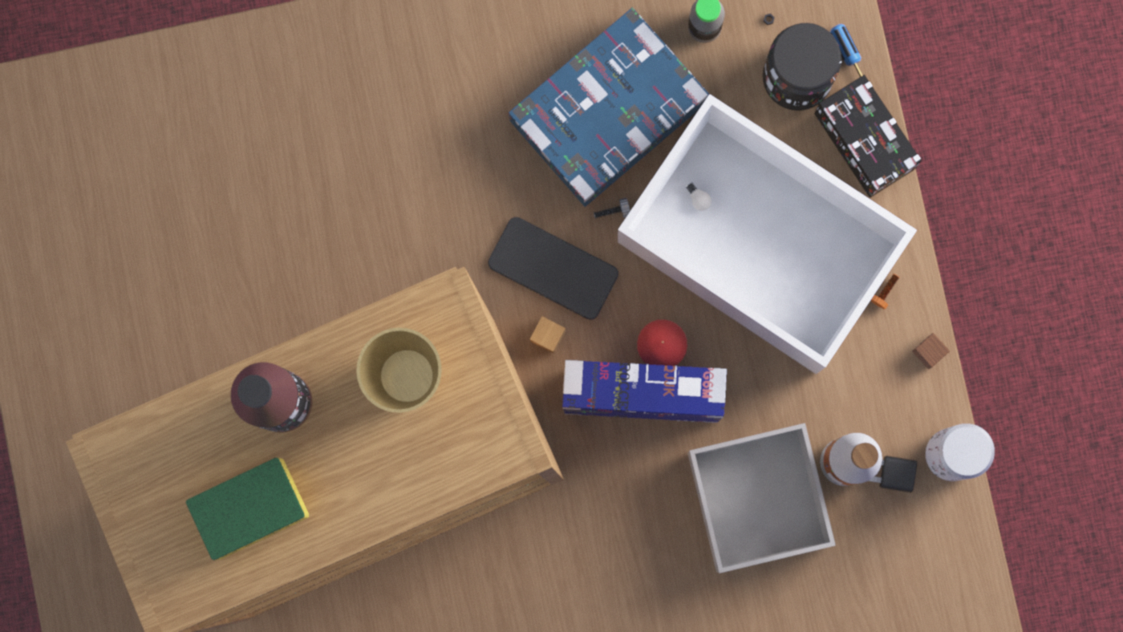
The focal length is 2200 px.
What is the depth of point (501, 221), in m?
2.791
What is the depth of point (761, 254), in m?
2.777
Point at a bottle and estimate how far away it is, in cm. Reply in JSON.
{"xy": [706, 20], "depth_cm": 271.3}
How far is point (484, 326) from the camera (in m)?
2.205
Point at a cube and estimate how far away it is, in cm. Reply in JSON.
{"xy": [930, 350], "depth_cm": 273.2}
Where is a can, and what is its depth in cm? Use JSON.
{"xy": [960, 452], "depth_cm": 262.9}
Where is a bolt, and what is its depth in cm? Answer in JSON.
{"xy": [885, 293], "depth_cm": 275.6}
